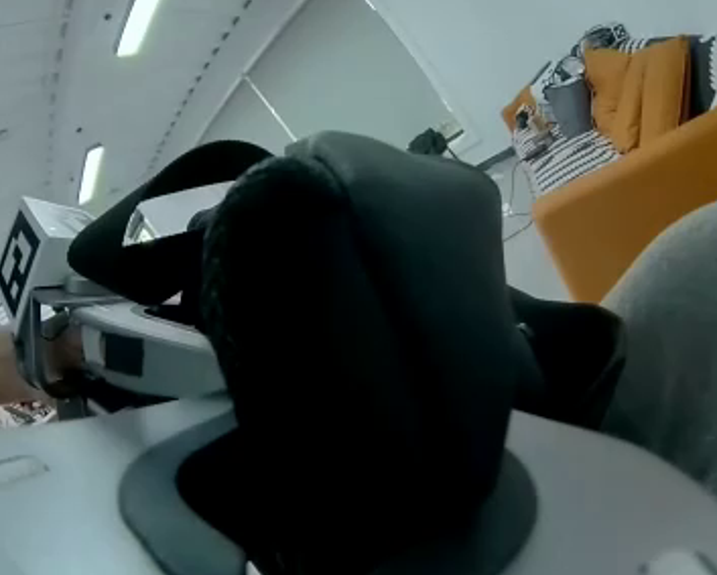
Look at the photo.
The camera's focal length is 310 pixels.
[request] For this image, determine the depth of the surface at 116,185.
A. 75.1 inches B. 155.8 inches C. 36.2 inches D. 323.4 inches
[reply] B
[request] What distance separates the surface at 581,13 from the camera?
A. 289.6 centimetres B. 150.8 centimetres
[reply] B
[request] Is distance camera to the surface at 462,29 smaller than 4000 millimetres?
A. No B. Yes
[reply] B
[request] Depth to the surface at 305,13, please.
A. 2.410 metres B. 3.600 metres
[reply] A
